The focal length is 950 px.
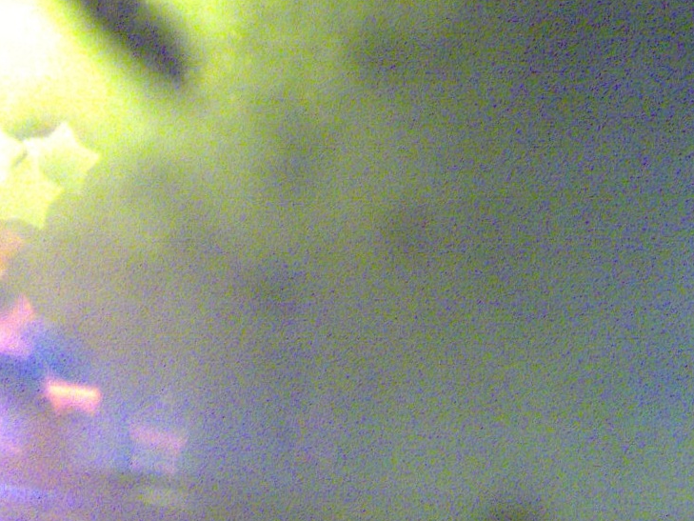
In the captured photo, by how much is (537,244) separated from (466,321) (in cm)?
86

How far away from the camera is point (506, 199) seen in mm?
7429

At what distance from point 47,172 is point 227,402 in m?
4.01

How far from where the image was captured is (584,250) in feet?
23.0

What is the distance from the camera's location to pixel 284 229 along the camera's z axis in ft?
29.6

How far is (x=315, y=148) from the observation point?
8.72 meters

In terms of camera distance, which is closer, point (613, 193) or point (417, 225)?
point (613, 193)

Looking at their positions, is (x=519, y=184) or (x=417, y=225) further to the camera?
(x=417, y=225)

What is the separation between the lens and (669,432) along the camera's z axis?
638cm

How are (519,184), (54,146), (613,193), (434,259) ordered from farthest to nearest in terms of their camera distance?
(54,146)
(434,259)
(519,184)
(613,193)

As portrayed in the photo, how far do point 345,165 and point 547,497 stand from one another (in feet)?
11.0

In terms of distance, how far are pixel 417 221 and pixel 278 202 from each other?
1.66m

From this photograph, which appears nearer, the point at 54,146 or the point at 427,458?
the point at 427,458

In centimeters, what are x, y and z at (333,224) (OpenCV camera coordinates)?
(-12, -31, 864)

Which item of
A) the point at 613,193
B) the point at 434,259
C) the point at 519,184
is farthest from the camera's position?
the point at 434,259

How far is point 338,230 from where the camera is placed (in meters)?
8.63

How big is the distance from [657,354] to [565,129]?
1.73 m

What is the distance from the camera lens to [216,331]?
968 centimetres

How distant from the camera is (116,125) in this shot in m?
10.1

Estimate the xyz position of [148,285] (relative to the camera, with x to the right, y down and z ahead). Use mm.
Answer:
(-2173, 274, 10433)

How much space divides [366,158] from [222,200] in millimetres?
1956

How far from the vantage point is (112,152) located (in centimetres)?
1064

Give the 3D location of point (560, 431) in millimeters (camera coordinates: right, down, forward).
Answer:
(1574, 1230, 6939)
